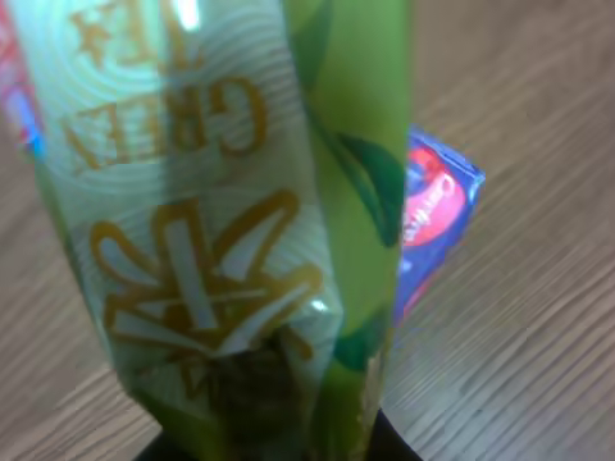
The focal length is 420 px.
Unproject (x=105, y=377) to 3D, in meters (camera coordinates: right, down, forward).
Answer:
(-0.138, 0.100, 0.274)

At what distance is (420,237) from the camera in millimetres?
247

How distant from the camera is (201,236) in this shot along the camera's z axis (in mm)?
63

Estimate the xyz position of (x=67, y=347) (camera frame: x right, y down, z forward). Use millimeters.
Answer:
(-164, 80, 271)

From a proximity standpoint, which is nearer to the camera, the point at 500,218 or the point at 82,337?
the point at 82,337

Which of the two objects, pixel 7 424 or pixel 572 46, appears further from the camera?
pixel 572 46

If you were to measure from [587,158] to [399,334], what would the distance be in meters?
0.187

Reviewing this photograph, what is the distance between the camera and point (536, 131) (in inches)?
12.14

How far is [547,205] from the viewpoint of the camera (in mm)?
309

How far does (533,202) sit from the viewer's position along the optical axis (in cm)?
30.7

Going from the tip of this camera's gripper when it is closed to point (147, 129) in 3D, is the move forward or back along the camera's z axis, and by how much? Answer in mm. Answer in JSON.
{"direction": "back", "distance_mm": 33}

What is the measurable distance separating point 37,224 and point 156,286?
0.263 metres

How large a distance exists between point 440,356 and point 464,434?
0.058 meters

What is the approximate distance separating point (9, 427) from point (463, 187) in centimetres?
33.6

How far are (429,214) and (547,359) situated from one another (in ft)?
0.506

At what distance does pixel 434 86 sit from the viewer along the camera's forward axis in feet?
0.986

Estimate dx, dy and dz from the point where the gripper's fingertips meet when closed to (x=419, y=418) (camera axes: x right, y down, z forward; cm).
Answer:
(8.5, 9.7, 20.3)

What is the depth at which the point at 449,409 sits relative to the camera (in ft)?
0.984

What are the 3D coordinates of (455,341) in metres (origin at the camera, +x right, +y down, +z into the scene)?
(0.104, 0.078, 0.301)

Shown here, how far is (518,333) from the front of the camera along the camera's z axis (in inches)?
12.02

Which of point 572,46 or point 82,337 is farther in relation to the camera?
point 572,46

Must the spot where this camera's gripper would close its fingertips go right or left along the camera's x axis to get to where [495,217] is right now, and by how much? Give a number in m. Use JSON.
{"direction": "right", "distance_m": 0.140}

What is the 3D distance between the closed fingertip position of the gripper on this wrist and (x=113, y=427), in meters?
0.241

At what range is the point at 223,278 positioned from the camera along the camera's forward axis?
2.48 inches

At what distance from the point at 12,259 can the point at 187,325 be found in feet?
0.902
